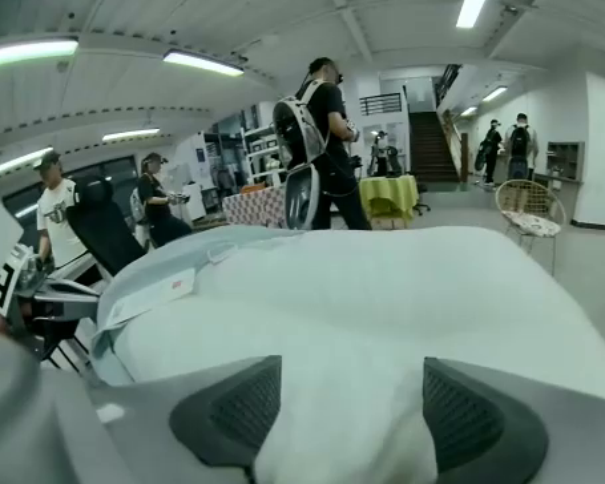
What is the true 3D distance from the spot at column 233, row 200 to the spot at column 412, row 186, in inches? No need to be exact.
89 inches
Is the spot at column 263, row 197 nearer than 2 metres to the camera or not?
no
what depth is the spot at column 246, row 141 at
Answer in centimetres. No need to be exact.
396 centimetres
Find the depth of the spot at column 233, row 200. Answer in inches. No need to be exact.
109 inches
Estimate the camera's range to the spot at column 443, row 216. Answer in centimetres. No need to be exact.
263 centimetres
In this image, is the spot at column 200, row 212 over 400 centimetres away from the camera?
yes
